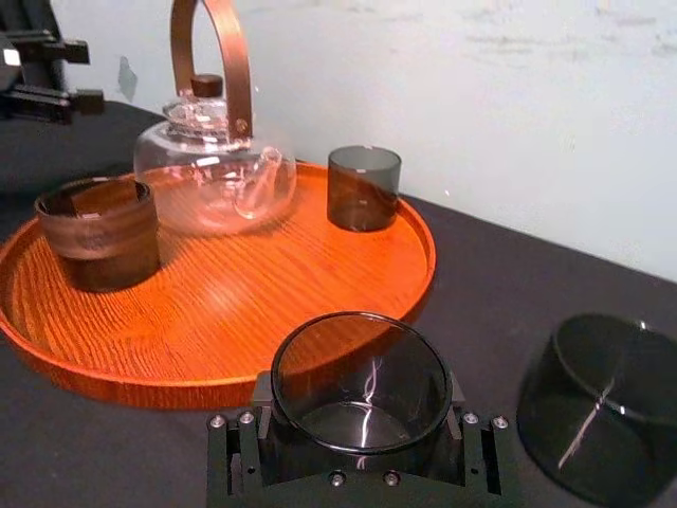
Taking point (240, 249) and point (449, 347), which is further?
point (240, 249)

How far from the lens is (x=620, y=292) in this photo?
12.60 inches

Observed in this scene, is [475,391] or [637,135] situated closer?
[475,391]

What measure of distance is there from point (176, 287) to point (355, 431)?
178mm

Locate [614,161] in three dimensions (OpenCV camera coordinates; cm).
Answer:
(22.5, -8.2, 34.0)

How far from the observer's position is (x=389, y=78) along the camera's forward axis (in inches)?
17.23

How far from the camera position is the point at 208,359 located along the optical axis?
0.24 metres

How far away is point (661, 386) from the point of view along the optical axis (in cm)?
19.5

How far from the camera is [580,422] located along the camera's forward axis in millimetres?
172

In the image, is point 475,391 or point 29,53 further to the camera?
point 29,53

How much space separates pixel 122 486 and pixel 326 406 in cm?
9.5

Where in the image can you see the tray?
(234, 307)

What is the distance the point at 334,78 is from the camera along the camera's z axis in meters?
0.48

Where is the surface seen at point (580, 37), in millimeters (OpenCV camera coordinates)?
(188, -175, 323)

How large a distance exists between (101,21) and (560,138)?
78.9cm

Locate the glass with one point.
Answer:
(360, 375)

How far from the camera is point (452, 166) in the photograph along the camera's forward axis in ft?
1.42

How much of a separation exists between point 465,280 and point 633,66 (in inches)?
7.99

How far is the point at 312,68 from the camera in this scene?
1.622 feet
